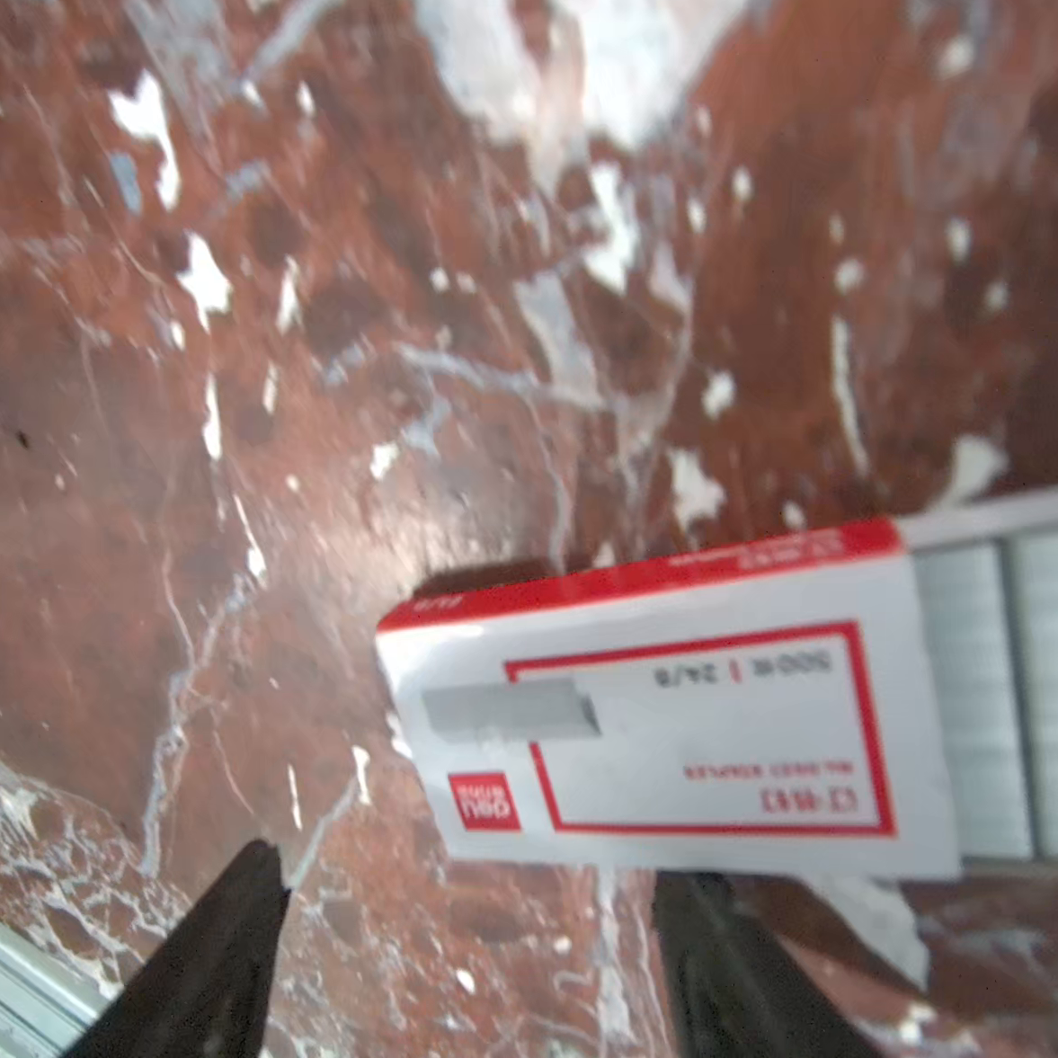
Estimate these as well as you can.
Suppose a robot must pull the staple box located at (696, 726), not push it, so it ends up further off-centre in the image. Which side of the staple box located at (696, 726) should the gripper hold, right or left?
Right.
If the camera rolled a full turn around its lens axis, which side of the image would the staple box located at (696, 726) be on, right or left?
Right.
